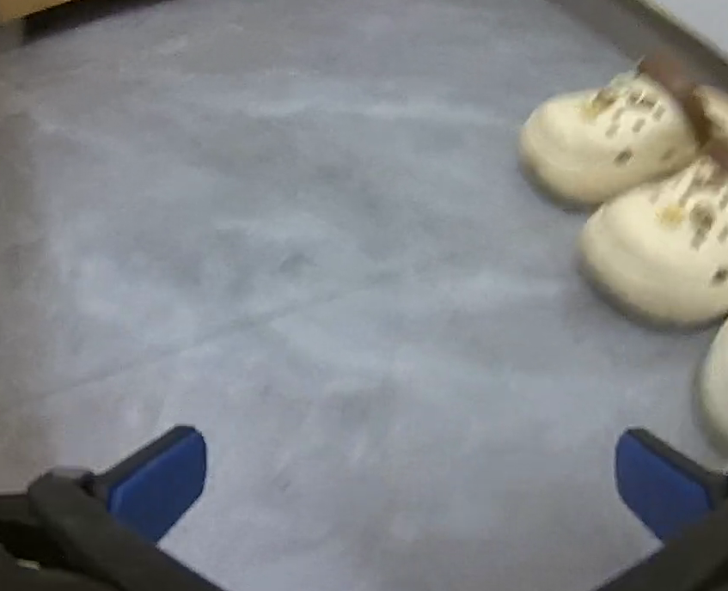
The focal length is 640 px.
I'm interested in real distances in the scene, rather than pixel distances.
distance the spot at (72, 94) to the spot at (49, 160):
12 cm
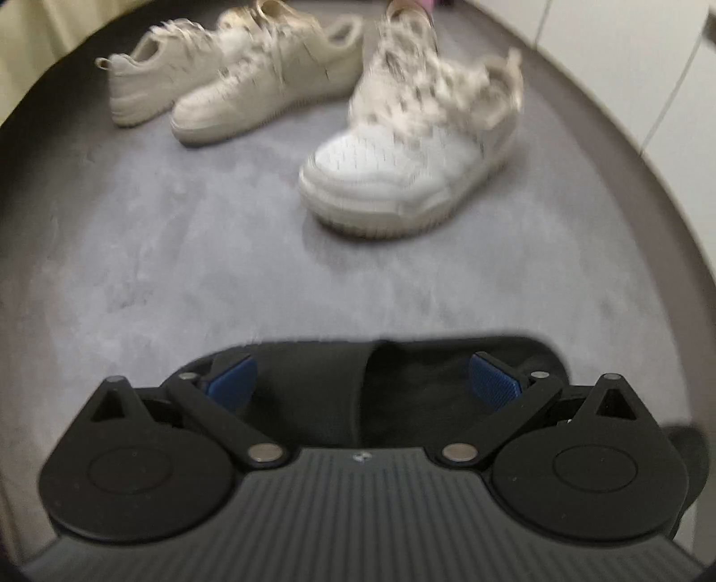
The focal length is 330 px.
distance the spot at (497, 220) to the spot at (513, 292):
8 cm
